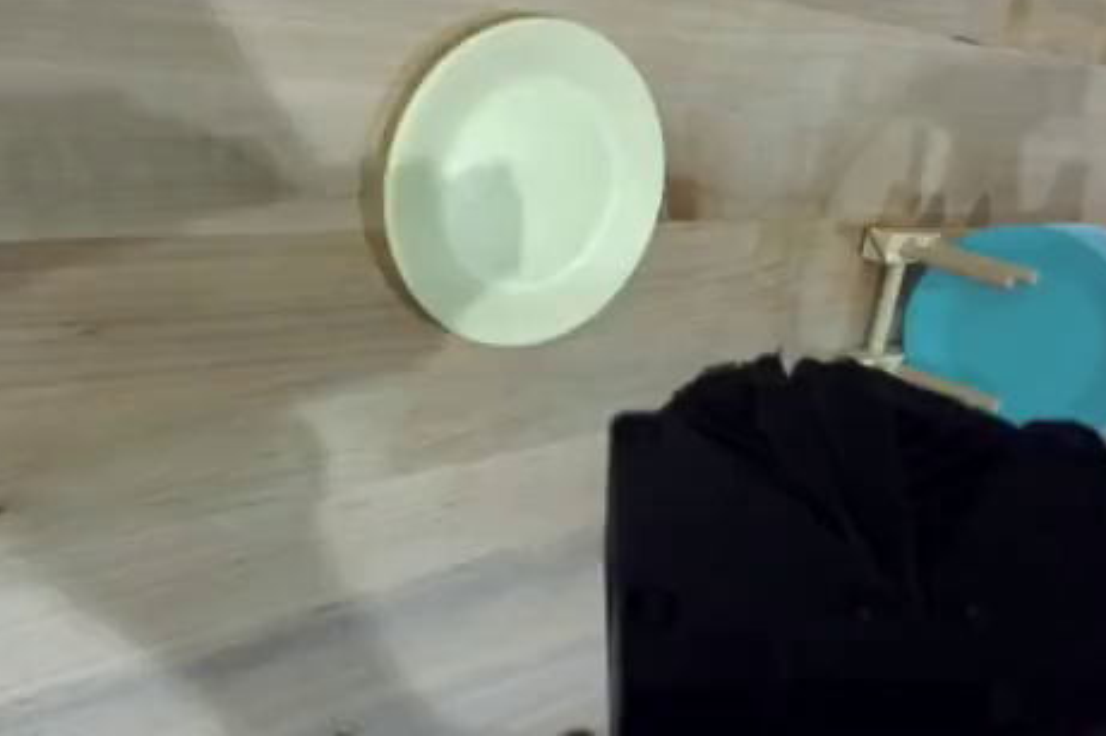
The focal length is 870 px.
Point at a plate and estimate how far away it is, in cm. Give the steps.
Pixel: (524, 178)
Edge pixels: (444, 330), (587, 27)
Size in the image = √((587 - 444)² + (330 - 27)²) = 335 px
Physical size ≈ 11.6 cm
Depth = focal length · physical size / size in the image = 870 · 11.6 / 335 = 30.1 cm
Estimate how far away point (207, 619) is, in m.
0.287
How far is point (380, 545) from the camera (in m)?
0.321
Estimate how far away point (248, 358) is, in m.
0.270
